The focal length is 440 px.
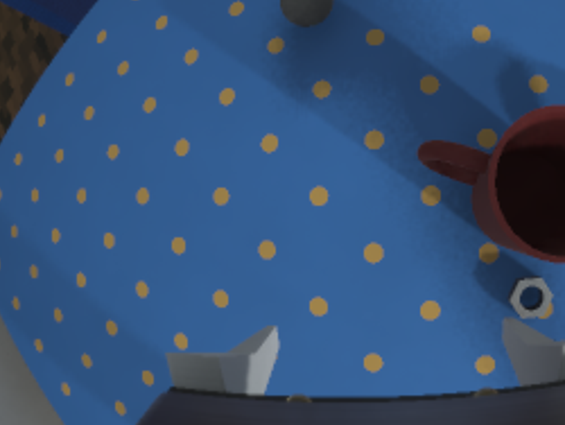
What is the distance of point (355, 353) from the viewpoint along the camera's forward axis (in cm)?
29.7

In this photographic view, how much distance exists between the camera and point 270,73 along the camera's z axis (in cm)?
32.8

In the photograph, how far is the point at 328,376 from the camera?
303 mm

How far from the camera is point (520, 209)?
25.6cm

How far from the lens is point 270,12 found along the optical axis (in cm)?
33.1

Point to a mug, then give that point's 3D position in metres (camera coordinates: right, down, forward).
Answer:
(548,186), at (0.173, -0.016, 0.249)

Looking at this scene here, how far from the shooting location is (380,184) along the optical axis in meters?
0.294

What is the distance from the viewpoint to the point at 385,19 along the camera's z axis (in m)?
0.297

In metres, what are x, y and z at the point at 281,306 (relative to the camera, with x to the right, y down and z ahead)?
(-0.002, 0.068, 0.318)

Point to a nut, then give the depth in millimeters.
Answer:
(541, 301), 244 millimeters

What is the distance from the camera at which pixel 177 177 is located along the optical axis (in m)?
0.354

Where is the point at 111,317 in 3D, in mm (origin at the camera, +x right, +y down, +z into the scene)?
(-159, 95, 377)
